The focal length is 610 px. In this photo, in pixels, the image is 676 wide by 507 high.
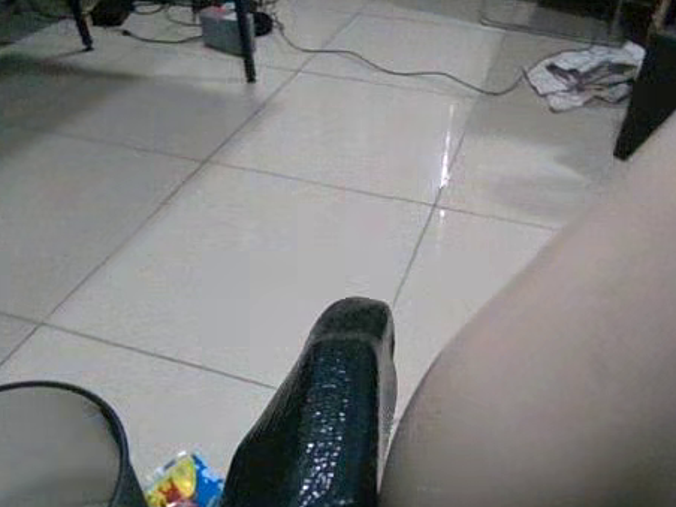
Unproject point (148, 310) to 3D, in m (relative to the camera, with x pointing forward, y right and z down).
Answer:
(0.983, -0.293, 0.089)

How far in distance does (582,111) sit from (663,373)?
1.52m

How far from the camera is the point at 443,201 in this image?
1169 mm

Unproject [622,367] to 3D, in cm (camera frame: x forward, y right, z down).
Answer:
(5.6, 2.7, 1.1)

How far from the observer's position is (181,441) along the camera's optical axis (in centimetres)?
80.2

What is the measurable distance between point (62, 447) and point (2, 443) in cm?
5.2

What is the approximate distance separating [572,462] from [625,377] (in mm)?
10

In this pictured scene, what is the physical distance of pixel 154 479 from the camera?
0.75 metres

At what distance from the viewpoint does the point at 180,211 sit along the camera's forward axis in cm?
117.6

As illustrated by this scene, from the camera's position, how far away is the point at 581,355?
0.06m

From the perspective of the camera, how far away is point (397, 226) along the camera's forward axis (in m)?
1.12

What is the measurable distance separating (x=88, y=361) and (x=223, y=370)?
197mm

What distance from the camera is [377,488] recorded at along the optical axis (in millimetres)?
62

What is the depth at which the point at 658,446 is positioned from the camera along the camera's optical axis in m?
0.06

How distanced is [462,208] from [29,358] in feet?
2.48

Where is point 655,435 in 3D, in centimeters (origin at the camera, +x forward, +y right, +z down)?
(5.6, 3.1, 1.8)

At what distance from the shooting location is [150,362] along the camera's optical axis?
0.91 m

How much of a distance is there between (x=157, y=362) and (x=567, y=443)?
902mm
